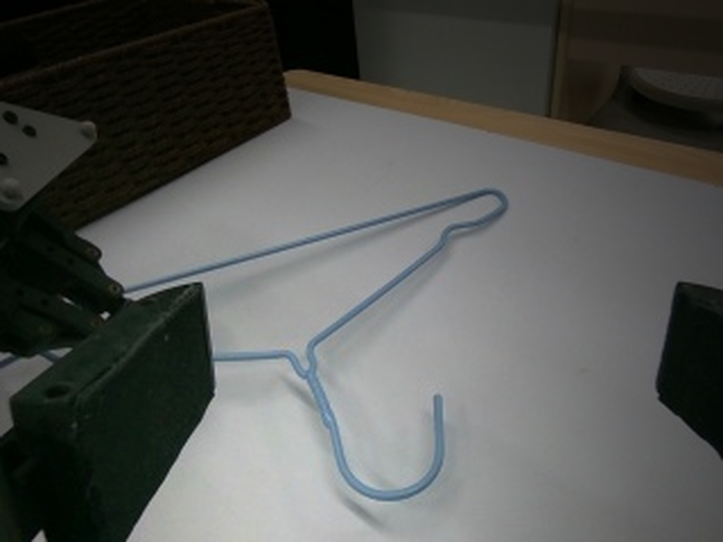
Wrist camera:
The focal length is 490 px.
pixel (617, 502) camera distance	19.9 cm
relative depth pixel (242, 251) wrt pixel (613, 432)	15.3 cm
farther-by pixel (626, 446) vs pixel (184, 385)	13.6 cm
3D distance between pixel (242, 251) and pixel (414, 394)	18.4 cm
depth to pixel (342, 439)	24.3 cm
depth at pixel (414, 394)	25.7 cm
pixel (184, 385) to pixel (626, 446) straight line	21.1 cm
